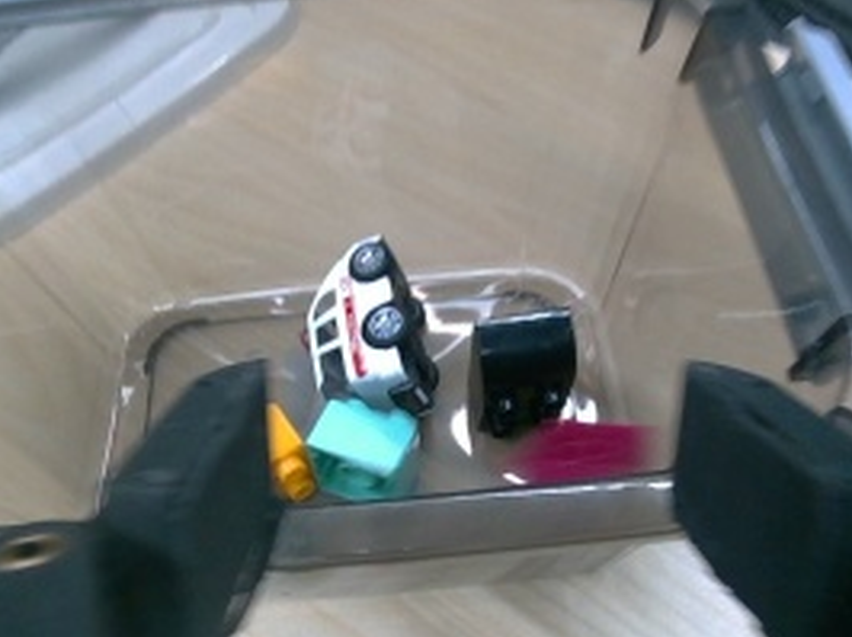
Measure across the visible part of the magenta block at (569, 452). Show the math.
Real size: about 4.4 cm
Opposite edges: (517, 452), (645, 452)
Size in pixels = 645 - 517 = 128 px
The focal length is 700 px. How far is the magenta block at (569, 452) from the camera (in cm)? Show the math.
Depth = focal length * real size / size in pixels = 700 * 4.4 / 128 = 24.1 cm
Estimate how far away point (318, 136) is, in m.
0.238
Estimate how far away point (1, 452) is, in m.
0.272
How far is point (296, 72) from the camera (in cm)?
21.6
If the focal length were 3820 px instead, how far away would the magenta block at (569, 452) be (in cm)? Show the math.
Depth = focal length * real size / size in pixels = 3820 * 4.4 / 128 = 131.3 cm
